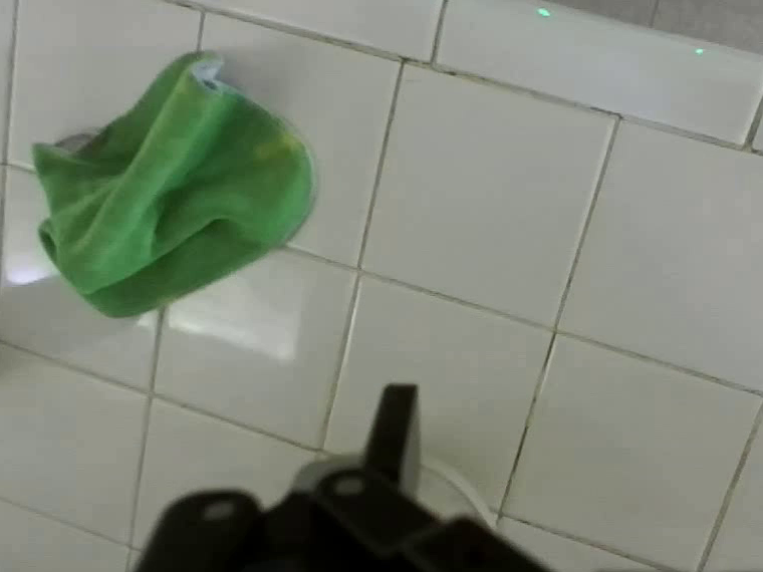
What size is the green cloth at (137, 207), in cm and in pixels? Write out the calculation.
Physical size ≈ 14.4 cm
Edge pixels: (51, 260), (283, 119)
Size in the image = √((283 - 51)² + (260 - 119)²) = 271 px
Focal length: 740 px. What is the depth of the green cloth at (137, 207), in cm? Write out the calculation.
Depth = focal length · physical size / size in the image = 740 · 14.4 / 271 = 39.3 cm
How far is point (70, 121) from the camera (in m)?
0.419
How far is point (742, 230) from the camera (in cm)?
35.5
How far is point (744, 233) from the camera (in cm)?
35.5
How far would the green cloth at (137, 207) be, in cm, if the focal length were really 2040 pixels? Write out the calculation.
Depth = focal length · physical size / size in the image = 2040 · 14.4 / 271 = 108.4 cm
